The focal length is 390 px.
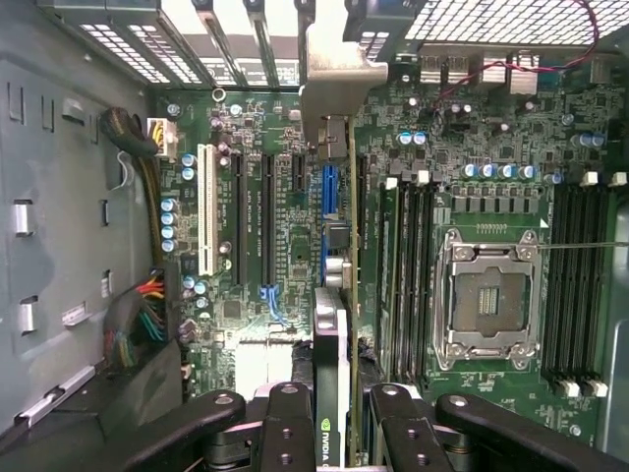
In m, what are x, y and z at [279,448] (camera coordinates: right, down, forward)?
(-0.007, 0.042, 0.077)

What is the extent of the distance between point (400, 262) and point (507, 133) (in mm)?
116

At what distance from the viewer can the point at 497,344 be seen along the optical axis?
27.5 centimetres

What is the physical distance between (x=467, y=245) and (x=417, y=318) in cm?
6.2

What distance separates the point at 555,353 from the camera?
28.0 centimetres

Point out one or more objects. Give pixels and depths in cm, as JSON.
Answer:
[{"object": "motherboard", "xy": [490, 147], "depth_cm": 26.7}, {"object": "gpu", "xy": [330, 393], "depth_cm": 12.7}]

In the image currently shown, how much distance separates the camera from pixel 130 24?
16.2 cm

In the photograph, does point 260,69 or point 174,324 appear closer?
point 260,69

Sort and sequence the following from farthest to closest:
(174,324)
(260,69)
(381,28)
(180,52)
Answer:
(174,324), (260,69), (180,52), (381,28)

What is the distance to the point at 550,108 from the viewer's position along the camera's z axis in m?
0.265

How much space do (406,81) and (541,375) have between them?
0.234 meters

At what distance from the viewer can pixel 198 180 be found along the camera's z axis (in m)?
0.251

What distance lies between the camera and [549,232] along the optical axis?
274 millimetres

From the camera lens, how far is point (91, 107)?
7.59 inches

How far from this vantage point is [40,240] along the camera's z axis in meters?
0.157

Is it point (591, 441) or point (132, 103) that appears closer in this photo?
point (132, 103)

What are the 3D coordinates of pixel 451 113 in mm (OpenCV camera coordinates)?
(93, -86, 260)

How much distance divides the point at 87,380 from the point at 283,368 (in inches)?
5.01
